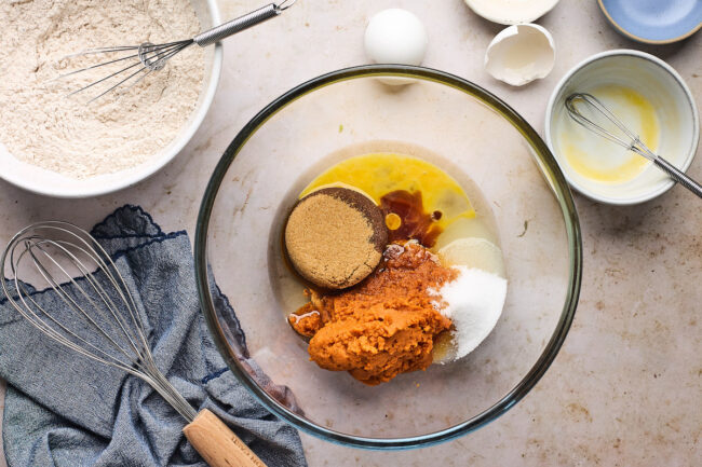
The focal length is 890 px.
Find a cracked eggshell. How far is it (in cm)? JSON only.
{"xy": [521, 54], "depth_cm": 59.2}
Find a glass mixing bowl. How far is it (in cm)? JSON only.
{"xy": [403, 129], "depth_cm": 58.5}
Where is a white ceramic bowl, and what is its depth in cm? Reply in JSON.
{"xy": [665, 111], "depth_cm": 59.6}
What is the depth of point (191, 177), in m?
0.599
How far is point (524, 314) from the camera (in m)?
0.553
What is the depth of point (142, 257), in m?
0.591
